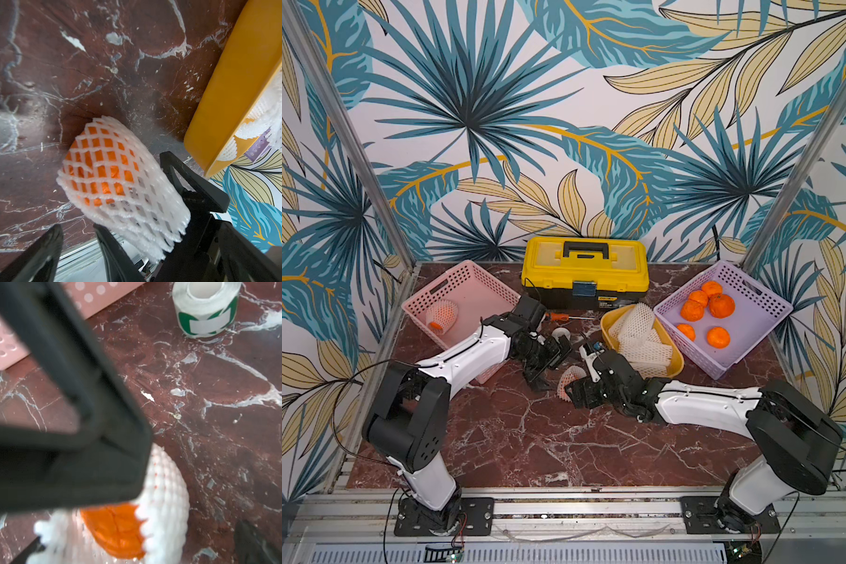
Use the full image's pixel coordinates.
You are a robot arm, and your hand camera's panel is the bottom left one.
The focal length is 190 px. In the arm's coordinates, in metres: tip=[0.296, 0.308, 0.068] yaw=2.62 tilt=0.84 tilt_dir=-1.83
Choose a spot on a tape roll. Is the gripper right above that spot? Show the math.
Tape roll: at (207, 293)
Going straight down, the gripper lands at: (150, 529)
Offset right in the picture ≈ 0.042 m
Offset up in the picture ≈ 0.162 m
Picture right, in the arm's axes = (cos(yaw), sin(yaw)) = (cos(2.62), sin(2.62)) = (-0.867, 0.498)
Picture up, in the arm's axes = (-sin(yaw), cos(yaw)) = (-0.498, -0.867)
Move = offset right × picture right + offset up × picture up = 0.042 × (-0.867, 0.498) + 0.162 × (-0.498, -0.867) = (-0.117, -0.120) m
Goal = tip + move = (0.296, 0.308) + (-0.117, -0.120) = (0.179, 0.188) m
Length of the move = √((-0.117)² + (-0.120)²) = 0.168 m
Lined up (within 0.02 m)? 0.168 ≥ 0.02, so no
